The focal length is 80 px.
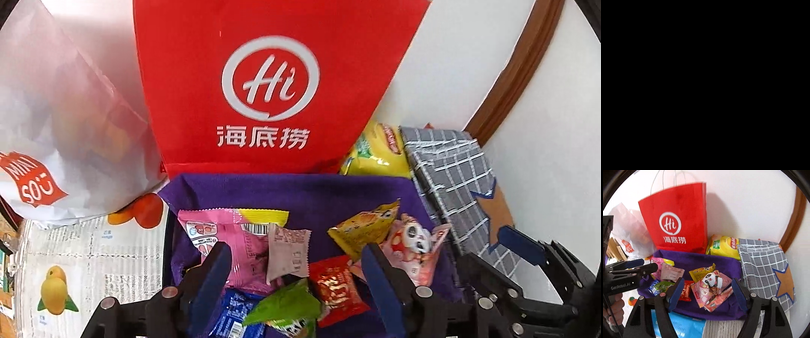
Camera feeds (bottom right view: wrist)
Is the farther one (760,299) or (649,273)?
(649,273)

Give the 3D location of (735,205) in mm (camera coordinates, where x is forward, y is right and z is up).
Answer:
(248, 108, 204)

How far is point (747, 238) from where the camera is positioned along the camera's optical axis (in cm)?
35.8

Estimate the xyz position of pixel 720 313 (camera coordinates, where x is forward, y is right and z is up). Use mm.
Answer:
(182, 34, -154)

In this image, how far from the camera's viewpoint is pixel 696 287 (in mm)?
210

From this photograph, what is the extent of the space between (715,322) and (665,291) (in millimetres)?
163

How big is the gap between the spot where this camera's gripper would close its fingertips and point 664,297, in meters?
0.078

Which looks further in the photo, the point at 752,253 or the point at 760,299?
the point at 752,253

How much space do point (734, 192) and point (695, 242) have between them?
0.242m

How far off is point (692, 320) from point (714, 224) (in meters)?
0.347

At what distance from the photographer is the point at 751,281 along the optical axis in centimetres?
19.6

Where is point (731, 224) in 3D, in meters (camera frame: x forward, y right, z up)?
(0.313, 0.102, 0.148)

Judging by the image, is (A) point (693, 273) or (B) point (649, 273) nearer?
(B) point (649, 273)

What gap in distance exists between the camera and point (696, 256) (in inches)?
11.43

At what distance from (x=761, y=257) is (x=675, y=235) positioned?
33.6cm

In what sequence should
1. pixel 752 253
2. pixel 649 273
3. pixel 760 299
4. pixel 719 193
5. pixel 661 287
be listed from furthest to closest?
pixel 752 253 > pixel 719 193 > pixel 661 287 > pixel 649 273 > pixel 760 299

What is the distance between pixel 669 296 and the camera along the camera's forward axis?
6.9 centimetres

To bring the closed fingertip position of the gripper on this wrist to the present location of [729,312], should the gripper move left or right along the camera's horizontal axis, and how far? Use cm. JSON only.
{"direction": "right", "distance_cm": 5.7}

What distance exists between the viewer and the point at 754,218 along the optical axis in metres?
0.276

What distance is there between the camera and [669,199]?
0.148 m

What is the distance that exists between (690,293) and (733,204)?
34.8 centimetres

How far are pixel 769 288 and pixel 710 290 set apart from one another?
0.688 feet

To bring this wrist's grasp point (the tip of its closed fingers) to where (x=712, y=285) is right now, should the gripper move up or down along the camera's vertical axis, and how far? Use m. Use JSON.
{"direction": "down", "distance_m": 0.025}

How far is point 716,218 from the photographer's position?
302mm

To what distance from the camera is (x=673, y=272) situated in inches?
8.79

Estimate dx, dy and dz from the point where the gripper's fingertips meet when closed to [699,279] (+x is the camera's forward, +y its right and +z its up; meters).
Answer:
(0.102, -0.027, -0.029)

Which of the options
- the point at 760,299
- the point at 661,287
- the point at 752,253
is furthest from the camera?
the point at 752,253
